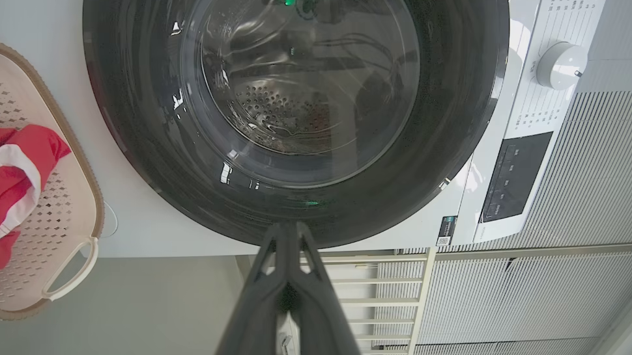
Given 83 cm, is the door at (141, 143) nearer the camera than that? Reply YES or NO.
YES
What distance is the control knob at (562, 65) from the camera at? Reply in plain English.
The control knob at (562, 65) is at a depth of 39 cm.
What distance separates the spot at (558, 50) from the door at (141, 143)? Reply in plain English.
The distance from the spot at (558, 50) to the door at (141, 143) is 53 cm.
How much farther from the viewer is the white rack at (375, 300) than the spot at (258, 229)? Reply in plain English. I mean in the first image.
Compared with the spot at (258, 229), the white rack at (375, 300) is farther from the lens by 138 cm.
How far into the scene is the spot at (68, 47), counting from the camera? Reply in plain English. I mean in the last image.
The camera is separated from the spot at (68, 47) by 40 cm.
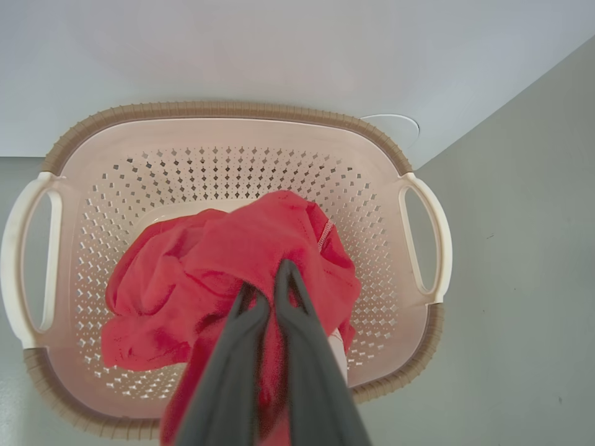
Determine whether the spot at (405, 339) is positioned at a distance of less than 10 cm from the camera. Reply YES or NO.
NO
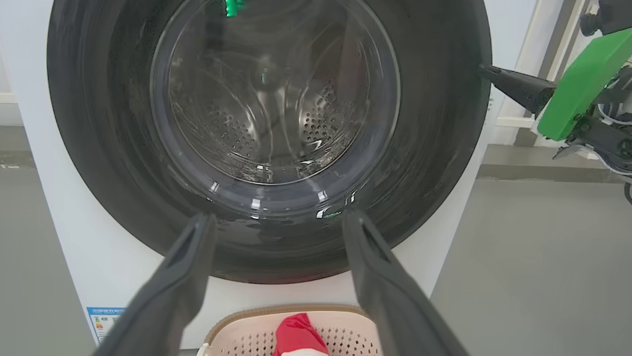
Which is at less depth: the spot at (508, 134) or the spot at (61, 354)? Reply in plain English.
Comparing the spot at (508, 134) with the spot at (61, 354), the nearer to the camera is the spot at (61, 354).
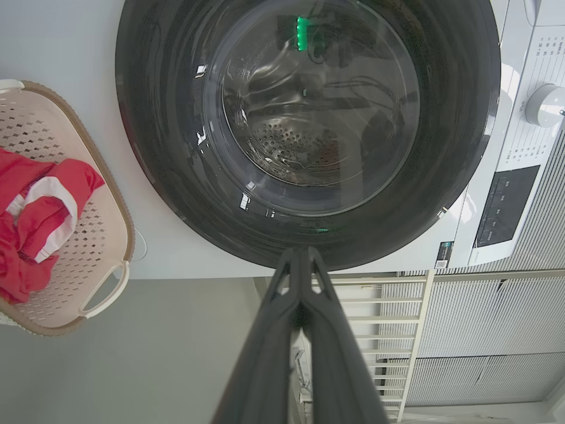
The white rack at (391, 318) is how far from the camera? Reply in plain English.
The camera sees the white rack at (391, 318) at a depth of 179 cm.
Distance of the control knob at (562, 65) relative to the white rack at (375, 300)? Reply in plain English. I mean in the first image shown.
Between the white rack at (375, 300) and the control knob at (562, 65), the distance is 171 cm.
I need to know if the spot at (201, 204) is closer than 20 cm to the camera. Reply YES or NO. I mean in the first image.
NO
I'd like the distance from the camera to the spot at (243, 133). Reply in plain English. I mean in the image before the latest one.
The depth of the spot at (243, 133) is 44 cm.
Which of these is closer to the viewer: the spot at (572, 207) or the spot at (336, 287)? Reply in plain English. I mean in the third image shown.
Of the spot at (572, 207) and the spot at (336, 287), nearest the camera position is the spot at (336, 287).
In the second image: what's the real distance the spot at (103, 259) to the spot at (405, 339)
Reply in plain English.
The actual distance between the spot at (103, 259) and the spot at (405, 339) is close to 26 cm.
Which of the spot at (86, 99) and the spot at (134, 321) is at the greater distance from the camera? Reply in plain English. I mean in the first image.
Comparing the spot at (134, 321) and the spot at (86, 99), the more distant object is the spot at (134, 321).
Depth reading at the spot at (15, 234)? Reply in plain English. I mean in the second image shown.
The camera sees the spot at (15, 234) at a depth of 16 cm.
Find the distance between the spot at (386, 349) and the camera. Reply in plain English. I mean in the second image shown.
The photo places the spot at (386, 349) at a depth of 24 cm.
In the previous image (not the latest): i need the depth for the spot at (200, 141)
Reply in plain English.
The distance from the camera to the spot at (200, 141) is 43 cm.
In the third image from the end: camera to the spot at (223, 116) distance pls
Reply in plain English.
The spot at (223, 116) appears at a camera distance of 27 cm.
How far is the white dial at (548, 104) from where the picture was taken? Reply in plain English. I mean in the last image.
The photo places the white dial at (548, 104) at a depth of 34 cm.
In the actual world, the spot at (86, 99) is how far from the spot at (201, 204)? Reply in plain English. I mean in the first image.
A string stretched from the spot at (86, 99) to the spot at (201, 204) would measure 22 cm.
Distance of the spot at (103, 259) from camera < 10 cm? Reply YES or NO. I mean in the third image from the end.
NO
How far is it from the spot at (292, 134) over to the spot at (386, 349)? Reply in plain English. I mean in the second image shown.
The actual distance between the spot at (292, 134) and the spot at (386, 349) is close to 21 cm.
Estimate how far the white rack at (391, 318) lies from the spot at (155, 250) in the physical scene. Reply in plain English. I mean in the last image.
The Euclidean distance from the spot at (155, 250) to the white rack at (391, 318) measures 168 cm.
